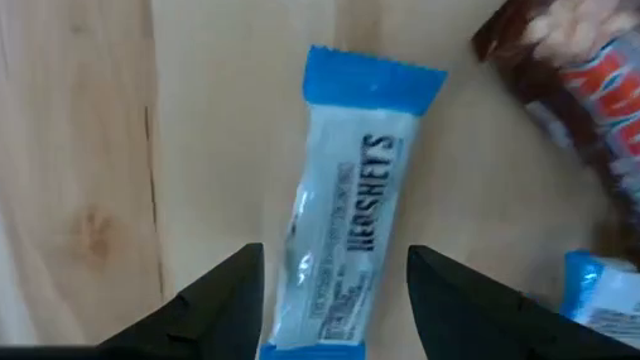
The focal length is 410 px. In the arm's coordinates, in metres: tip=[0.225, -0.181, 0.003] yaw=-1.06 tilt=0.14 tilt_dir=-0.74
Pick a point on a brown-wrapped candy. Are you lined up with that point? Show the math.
Brown-wrapped candy: at (612, 100)
Going straight down, the gripper lands at: (338, 262)
Error right in the picture ≈ 0.060 m
Error up in the picture ≈ 0.042 m
Picture right, in the arm's axes = (cos(yaw), sin(yaw)) = (cos(-1.06), sin(-1.06)) = (0.489, -0.872)
Picture up, in the arm's axes = (-sin(yaw), cos(yaw)) = (0.872, 0.489)
Move = error right × picture right + error up × picture up = 0.060 × (0.489, -0.872) + 0.042 × (0.872, 0.489) = (0.066, -0.032) m
New position = tip + move = (0.225, -0.181) + (0.066, -0.032) = (0.291, -0.213) m
Length of the move = √(0.066² + (-0.032)²) = 0.073 m
Lined up (within 0.02 m)? 0.073 ≥ 0.02, so no
